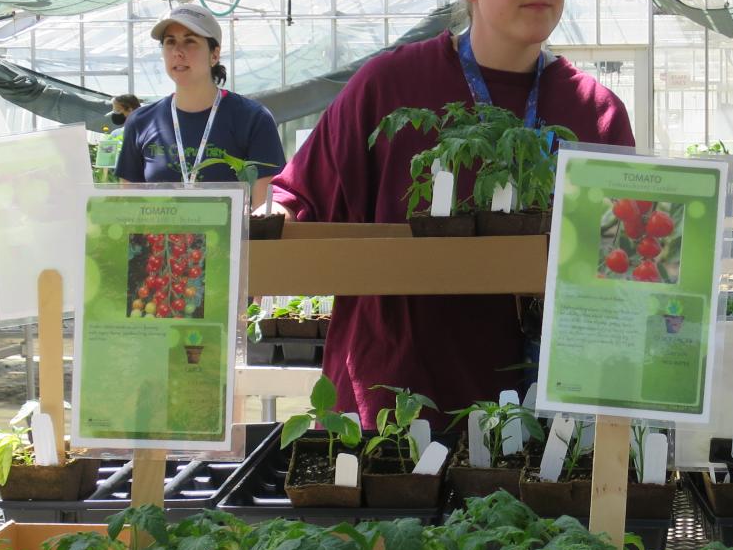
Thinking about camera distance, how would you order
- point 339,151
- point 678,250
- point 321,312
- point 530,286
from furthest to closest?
1. point 321,312
2. point 339,151
3. point 530,286
4. point 678,250

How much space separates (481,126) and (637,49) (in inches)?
626

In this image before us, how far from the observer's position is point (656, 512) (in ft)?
5.83

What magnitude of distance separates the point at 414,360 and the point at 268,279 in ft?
1.24

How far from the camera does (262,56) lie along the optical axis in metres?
18.8

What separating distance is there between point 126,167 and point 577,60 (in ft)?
46.0

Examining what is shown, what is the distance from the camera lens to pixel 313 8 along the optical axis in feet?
60.0

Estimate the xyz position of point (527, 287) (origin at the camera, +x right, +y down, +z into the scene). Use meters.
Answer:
(0.23, 0.02, 1.94)

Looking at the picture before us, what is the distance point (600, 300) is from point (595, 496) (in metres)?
0.22

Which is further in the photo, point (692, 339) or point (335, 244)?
point (335, 244)

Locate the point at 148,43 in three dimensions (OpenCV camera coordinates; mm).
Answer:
(-2930, -3144, 19145)

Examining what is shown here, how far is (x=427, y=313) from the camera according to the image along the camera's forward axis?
228 centimetres

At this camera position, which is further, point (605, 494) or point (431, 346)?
point (431, 346)

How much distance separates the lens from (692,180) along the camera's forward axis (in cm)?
133

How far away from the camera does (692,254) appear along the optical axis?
52.1 inches

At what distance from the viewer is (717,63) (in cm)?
1735

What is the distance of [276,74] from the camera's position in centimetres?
1874

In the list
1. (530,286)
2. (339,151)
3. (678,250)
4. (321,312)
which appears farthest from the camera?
(321,312)

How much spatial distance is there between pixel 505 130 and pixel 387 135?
0.30 metres

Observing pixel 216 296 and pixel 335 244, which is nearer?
pixel 216 296

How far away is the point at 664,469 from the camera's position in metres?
1.76

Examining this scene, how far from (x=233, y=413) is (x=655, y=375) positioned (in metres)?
0.45

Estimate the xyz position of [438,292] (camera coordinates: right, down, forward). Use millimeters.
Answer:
(103, 25, 1963)
